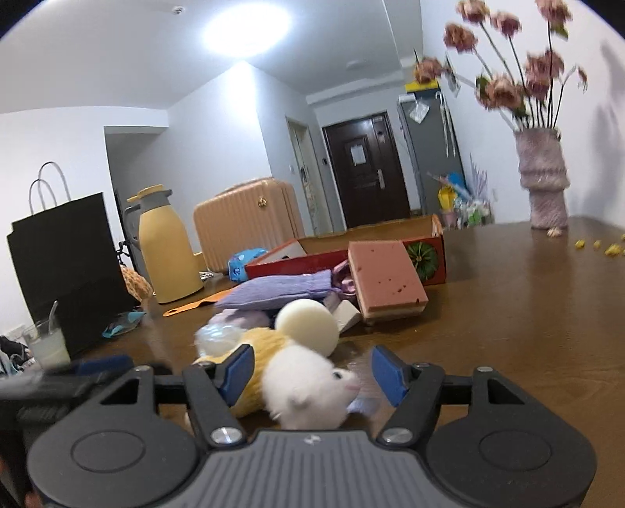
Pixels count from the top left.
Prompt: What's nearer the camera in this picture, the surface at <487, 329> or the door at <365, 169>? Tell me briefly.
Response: The surface at <487, 329>.

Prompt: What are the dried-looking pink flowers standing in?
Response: The flowers are in a textured, pinkish-grey vase on the table.

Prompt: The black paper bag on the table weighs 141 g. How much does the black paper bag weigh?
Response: The black paper bag weighs 141 g.

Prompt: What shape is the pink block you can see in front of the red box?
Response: A rectangular block

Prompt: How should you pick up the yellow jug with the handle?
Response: Grip it firmly by its handle and keep it upright in case there is liquid inside.

